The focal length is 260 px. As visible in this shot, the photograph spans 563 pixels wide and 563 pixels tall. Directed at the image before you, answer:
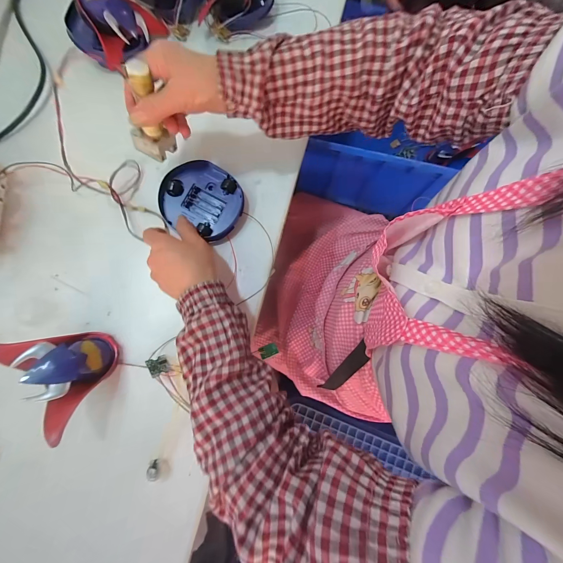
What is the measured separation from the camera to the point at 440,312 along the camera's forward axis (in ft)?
0.731

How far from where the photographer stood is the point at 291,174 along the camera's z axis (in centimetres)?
40.0

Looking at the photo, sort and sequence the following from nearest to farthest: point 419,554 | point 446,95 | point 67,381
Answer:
point 419,554 < point 446,95 < point 67,381

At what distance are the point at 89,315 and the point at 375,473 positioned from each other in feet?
1.230

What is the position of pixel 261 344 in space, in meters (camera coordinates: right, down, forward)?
(-0.040, 0.128, 0.535)

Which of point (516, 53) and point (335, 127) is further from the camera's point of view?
point (335, 127)

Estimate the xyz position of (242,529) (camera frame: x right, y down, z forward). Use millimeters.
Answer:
(-29, 184, 195)

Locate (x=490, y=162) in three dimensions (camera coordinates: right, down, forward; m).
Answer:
(0.194, -0.111, 0.243)

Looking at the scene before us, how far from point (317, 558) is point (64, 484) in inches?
12.73

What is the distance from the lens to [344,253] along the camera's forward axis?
1.813 feet

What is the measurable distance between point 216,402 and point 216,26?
54.9cm

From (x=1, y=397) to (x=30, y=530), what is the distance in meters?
0.165

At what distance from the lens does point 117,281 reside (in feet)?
1.197

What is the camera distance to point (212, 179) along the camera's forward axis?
1.210 feet

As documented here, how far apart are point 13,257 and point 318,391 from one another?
514 mm

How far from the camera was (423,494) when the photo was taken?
0.560 feet

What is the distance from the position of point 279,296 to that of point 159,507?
37.8cm

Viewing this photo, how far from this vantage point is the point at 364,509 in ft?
0.559

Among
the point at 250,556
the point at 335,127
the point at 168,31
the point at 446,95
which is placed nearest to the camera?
the point at 250,556

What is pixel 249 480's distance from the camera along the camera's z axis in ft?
0.665

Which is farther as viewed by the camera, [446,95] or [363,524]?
[446,95]

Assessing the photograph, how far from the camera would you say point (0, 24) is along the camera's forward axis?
427 millimetres
